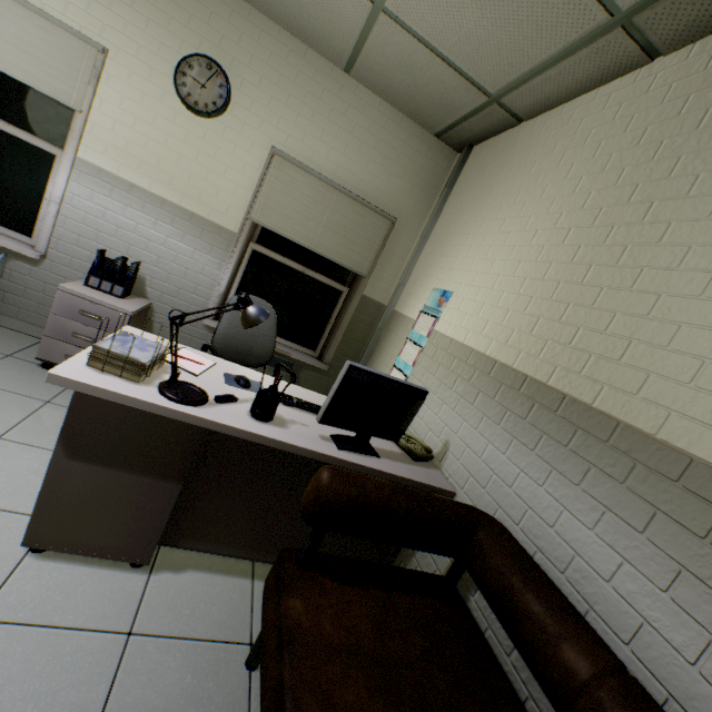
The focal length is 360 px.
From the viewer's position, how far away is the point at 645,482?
3.90 feet

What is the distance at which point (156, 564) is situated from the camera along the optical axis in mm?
1739

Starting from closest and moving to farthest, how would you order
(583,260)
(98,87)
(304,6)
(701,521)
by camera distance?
(701,521) < (583,260) < (304,6) < (98,87)

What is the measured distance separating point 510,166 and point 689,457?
2.33 meters

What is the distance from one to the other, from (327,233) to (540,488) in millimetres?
2871

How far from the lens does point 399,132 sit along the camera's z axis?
3.46m

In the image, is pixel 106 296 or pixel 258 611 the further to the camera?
pixel 106 296

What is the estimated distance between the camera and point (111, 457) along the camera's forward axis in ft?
4.85

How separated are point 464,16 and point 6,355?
3933 mm

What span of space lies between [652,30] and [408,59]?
153 cm

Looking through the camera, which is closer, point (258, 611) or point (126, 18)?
point (258, 611)

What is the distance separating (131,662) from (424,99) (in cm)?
398

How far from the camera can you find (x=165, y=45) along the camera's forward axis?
2848mm

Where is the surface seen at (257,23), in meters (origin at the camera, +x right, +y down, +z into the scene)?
(-0.82, -2.75, 2.95)

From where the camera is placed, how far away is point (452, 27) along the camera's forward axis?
85.7 inches

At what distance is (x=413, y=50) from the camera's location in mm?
2521

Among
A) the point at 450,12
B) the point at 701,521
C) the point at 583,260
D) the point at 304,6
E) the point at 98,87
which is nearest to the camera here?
the point at 701,521

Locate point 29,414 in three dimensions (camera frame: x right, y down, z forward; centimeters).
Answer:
(-210, 38, 229)

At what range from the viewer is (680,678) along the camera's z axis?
959 millimetres

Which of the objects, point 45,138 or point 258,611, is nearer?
point 258,611

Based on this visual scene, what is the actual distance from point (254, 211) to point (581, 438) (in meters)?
3.11

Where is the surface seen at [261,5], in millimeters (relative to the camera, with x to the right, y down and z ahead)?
(-742, -2771, 2811)

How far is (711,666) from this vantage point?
0.92 meters
